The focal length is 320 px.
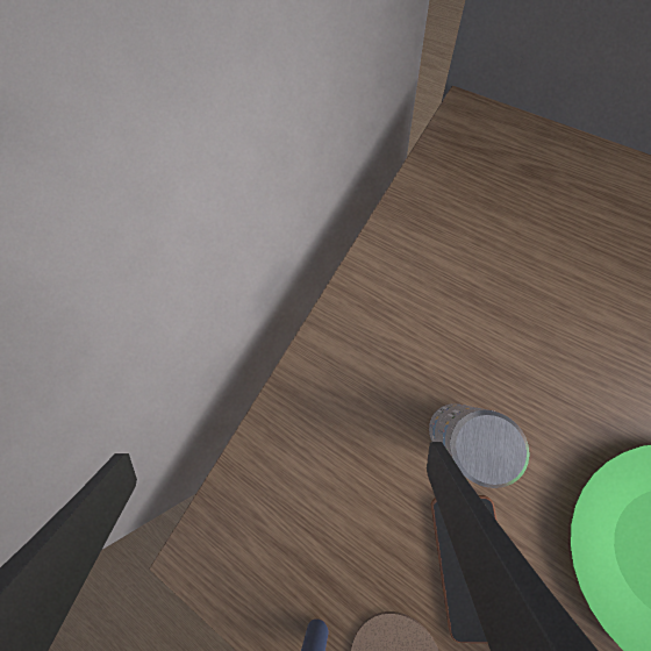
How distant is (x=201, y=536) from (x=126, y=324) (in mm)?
322

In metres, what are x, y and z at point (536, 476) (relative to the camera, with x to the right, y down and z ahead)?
(0.250, 0.178, 0.374)

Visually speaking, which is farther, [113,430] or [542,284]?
[542,284]

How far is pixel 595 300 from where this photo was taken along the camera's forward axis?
401 millimetres

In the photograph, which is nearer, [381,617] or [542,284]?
[381,617]

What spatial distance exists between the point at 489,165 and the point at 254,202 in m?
0.354

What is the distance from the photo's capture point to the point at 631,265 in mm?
402

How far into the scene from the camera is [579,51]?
0.371 m

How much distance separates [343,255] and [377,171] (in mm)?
173

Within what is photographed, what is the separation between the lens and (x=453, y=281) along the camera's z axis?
1.417ft

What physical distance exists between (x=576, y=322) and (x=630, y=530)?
236 millimetres

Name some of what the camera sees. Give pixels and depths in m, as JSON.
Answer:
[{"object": "cylinder", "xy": [315, 636], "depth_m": 0.352}, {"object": "can", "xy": [481, 443], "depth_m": 0.280}]

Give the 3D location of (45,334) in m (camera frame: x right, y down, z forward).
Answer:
(-0.182, 0.006, 0.206)

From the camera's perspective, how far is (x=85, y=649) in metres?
1.230

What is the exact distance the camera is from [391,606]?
37.1 centimetres

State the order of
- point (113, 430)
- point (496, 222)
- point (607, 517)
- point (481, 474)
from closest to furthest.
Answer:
point (481, 474)
point (113, 430)
point (607, 517)
point (496, 222)

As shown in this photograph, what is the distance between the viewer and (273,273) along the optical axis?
0.442 metres

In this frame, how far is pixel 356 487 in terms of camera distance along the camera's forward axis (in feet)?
1.316
